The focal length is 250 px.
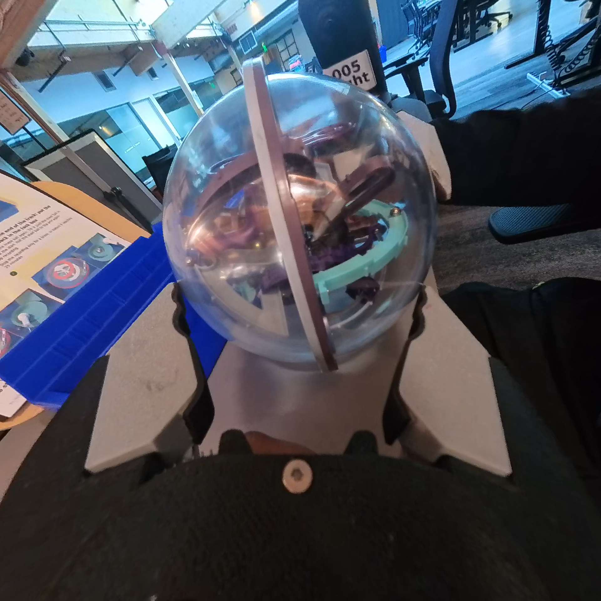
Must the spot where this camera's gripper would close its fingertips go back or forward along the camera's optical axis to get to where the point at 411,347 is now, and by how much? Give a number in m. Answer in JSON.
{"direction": "back", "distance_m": 0.067}

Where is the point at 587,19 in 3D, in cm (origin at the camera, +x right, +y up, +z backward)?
(258.4, 253.0, -226.8)

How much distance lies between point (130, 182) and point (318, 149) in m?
1.018

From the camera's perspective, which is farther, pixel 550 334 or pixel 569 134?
pixel 550 334

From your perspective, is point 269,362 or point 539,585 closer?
point 539,585

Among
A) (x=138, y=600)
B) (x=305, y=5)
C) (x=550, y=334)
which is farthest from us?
(x=550, y=334)

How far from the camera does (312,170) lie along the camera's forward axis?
0.096 metres

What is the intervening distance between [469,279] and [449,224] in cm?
47.2

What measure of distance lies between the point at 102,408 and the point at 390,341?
184 mm

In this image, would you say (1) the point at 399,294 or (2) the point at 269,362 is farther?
(2) the point at 269,362

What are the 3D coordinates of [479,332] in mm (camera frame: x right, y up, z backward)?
(232, -41, -328)

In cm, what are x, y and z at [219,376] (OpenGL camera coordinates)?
(-8.3, -7.8, -25.9)

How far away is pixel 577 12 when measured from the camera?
110.51 inches

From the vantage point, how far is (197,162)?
4.19 inches

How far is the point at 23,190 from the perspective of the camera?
0.389 metres

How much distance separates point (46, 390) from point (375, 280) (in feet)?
1.274

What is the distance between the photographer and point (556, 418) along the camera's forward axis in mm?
242

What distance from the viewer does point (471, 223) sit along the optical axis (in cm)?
135.7

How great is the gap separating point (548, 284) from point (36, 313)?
0.673m

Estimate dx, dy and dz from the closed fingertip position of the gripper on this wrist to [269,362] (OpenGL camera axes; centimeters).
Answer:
(-2.9, -7.4, -9.0)

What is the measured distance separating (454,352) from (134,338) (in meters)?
0.109

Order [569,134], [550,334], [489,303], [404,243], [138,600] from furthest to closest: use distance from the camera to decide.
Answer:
[489,303]
[550,334]
[569,134]
[404,243]
[138,600]

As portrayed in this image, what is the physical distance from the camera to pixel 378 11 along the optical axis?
196.14 inches

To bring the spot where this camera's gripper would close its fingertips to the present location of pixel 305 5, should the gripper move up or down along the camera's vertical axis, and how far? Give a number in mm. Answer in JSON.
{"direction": "up", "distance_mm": 193}

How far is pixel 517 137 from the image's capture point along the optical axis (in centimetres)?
25.3

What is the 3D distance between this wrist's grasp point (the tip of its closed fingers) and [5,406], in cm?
37.6

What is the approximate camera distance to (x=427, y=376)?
75 millimetres
